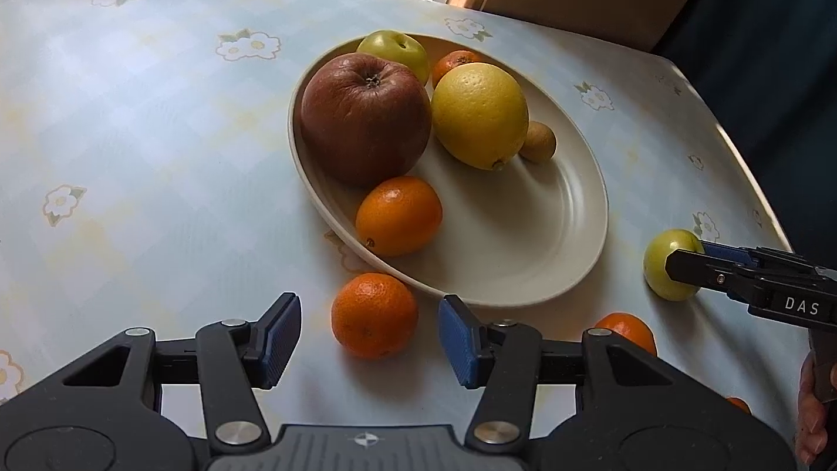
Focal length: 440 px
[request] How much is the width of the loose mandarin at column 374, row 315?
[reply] about 3.6 cm
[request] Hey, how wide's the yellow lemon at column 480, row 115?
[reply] about 5.7 cm
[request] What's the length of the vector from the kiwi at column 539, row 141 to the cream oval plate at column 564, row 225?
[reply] about 5.7 cm
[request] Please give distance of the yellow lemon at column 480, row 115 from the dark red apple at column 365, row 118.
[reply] about 6.7 cm
